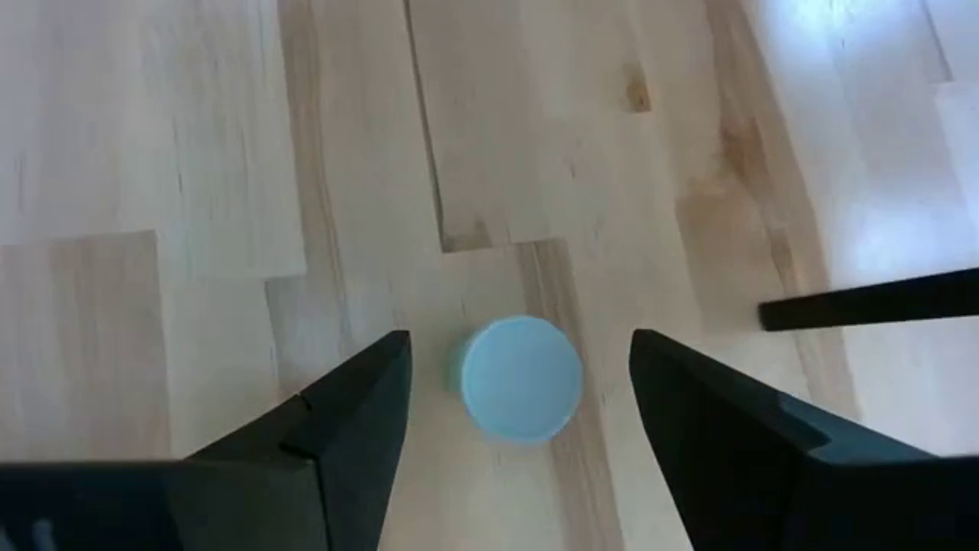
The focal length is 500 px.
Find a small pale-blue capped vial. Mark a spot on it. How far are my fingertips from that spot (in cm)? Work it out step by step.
Where the fingertips would meet: pixel (534, 361), depth ≈ 10.9 cm
Small pale-blue capped vial: pixel (520, 377), depth ≈ 10.5 cm
Ahead = object depth - fingertip depth = 10.5 - 10.9 = -0.4 cm
Right of the fingertips ≈ -0.3 cm
Down from the fingertips ≈ 0.3 cm
Total distance = √(ahead² + right² + down²) = √((-0.4)² + (-0.3)² + 0.3²) = 0.6 cm
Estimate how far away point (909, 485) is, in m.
0.047
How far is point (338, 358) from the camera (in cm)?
15.8
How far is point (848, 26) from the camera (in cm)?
21.2
